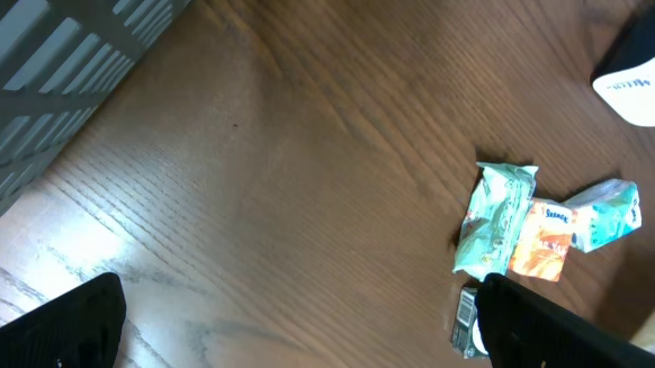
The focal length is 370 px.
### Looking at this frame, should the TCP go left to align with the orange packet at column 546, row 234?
no

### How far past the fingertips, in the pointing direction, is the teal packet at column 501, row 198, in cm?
approximately 21 cm

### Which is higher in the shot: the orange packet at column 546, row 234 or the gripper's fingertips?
the orange packet at column 546, row 234

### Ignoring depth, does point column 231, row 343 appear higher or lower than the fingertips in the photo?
lower

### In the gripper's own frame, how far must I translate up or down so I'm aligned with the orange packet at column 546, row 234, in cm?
14 cm down

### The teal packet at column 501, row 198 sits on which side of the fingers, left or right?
right

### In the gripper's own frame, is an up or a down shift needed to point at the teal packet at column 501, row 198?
down

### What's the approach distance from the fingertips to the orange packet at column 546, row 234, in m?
approximately 0.21 m

